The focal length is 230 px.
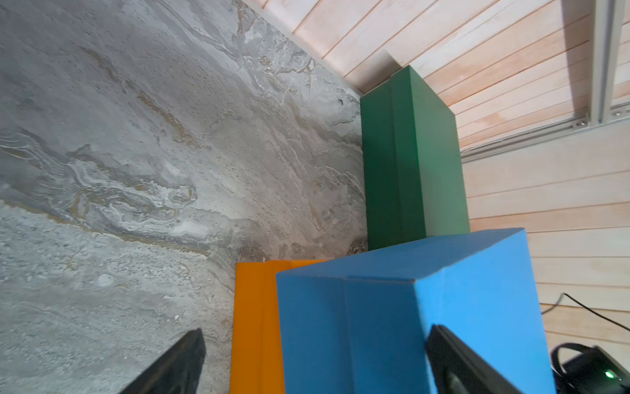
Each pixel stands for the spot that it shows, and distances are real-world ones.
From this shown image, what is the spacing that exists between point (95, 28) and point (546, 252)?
1.012 meters

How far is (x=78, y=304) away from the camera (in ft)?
0.634

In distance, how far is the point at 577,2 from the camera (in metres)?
0.389

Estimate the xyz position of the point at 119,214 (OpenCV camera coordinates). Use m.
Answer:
(-0.183, 0.015, 0.221)

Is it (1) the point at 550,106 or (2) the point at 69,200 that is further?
(1) the point at 550,106

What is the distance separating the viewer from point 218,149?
11.60 inches

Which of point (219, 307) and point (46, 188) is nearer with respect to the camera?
point (46, 188)

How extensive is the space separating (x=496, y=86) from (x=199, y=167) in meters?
0.663

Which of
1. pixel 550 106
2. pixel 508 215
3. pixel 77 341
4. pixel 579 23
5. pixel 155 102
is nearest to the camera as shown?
pixel 77 341

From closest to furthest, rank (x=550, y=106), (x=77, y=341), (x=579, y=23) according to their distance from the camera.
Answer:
1. (x=77, y=341)
2. (x=579, y=23)
3. (x=550, y=106)

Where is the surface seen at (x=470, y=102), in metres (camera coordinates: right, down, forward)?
(0.401, -0.227, 0.606)

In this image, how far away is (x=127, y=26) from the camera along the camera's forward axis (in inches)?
9.98

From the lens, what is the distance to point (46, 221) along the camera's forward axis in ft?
0.624

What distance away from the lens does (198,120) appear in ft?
0.935

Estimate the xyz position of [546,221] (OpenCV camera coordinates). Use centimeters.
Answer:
(66.3, 6.7, 66.1)

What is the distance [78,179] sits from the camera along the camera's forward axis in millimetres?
208

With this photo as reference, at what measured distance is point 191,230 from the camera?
0.848 feet

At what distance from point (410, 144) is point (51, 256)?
0.467 m

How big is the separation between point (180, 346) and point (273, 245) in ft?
0.795

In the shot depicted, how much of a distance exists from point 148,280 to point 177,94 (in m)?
0.192

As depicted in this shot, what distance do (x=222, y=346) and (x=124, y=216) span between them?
0.533 feet

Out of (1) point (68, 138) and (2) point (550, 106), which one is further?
(2) point (550, 106)

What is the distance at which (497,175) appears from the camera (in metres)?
0.762
